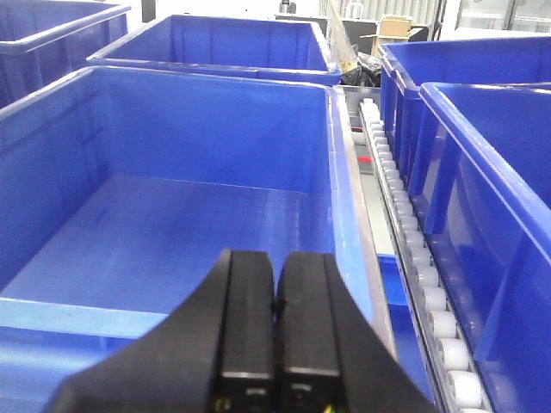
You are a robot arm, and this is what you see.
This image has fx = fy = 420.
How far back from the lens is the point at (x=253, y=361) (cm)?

About 7.9 cm from the camera.

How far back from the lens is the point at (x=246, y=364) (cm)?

About 7.8 cm from the camera.

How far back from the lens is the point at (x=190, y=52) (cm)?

About 102.4 cm from the camera.

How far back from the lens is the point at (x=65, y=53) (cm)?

About 77.9 cm from the camera.

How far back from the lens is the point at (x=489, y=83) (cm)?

About 91.0 cm from the camera.

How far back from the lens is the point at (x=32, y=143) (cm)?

About 43.3 cm from the camera.

